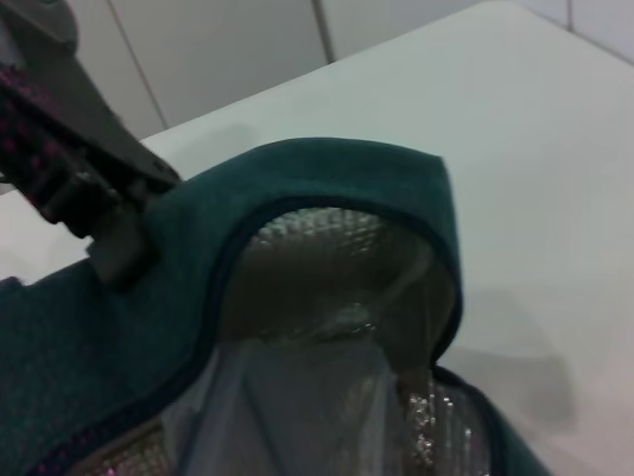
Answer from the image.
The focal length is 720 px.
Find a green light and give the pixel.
Not visible
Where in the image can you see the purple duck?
Not in this picture
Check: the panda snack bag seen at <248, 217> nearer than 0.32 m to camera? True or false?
No panda snack bag in this image
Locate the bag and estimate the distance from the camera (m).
<325, 184>, 0.222 m
